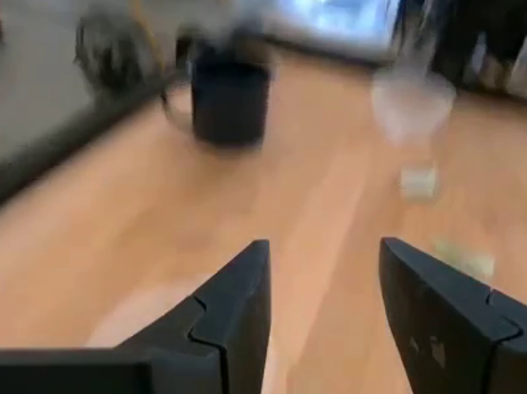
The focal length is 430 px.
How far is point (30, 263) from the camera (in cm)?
34.4
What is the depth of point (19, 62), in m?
2.680
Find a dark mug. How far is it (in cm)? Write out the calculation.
Position in the image: (229, 63)
Endpoints: (192, 89), (268, 89)
Size in pixels = 268 - 192 = 76 px
Physical size ≈ 8.2 cm
Distance = focal length · physical size / size in pixels = 430 · 8.2 / 76 = 46.4 cm
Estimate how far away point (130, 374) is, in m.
0.035
